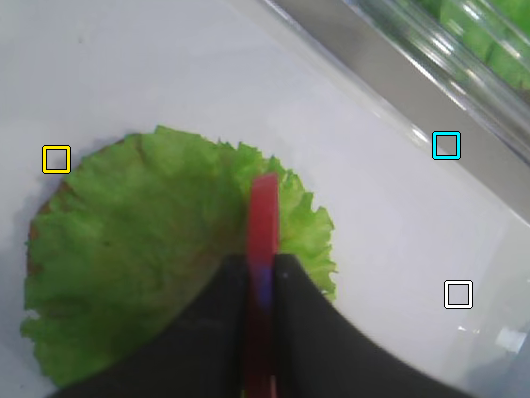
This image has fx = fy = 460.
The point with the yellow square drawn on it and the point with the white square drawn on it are 195 mm apart.
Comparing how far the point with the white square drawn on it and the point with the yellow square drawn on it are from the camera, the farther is the point with the white square drawn on it.
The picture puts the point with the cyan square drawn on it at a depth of 230 mm.
